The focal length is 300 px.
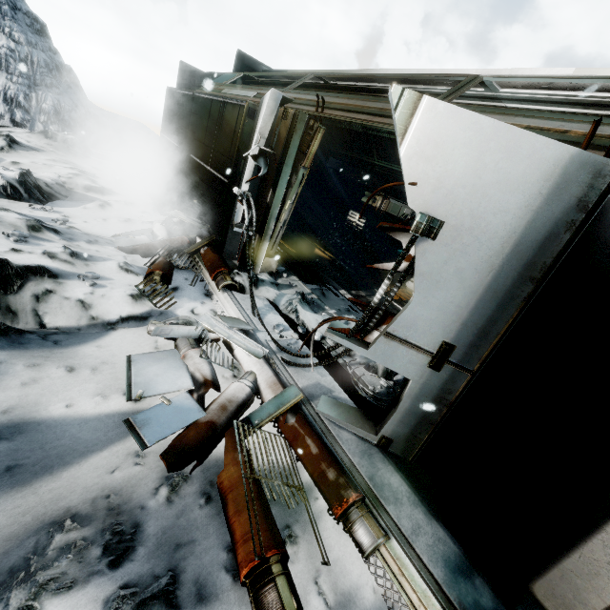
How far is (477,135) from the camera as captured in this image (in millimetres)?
1935

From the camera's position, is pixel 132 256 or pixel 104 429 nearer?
pixel 104 429

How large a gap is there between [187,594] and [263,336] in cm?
254

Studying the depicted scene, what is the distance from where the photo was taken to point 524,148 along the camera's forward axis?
189 centimetres

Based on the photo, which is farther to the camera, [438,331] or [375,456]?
[375,456]

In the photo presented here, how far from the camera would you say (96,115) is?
12680 mm

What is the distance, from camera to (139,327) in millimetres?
3846

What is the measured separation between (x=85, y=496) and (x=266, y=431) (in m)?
1.33

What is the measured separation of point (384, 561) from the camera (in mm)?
2135

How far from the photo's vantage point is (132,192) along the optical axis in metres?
8.41

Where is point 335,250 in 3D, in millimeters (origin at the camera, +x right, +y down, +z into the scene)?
(1193, -2111, 11750)

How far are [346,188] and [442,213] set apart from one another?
14579 millimetres

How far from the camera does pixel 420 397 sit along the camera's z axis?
2.62 m

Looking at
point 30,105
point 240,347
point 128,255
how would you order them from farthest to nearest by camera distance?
point 30,105 → point 128,255 → point 240,347

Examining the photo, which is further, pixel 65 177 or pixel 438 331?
pixel 65 177

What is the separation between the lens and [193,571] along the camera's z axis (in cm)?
174

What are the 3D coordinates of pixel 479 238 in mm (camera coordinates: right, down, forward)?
(1212, -459, 2113)

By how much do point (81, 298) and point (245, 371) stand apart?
2238mm

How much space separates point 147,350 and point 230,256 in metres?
2.61

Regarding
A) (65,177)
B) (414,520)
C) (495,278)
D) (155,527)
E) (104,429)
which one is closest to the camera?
(155,527)

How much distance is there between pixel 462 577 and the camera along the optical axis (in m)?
2.12

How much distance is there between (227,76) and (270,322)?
332 inches

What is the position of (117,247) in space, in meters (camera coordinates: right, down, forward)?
(-2.96, -0.91, 4.82)
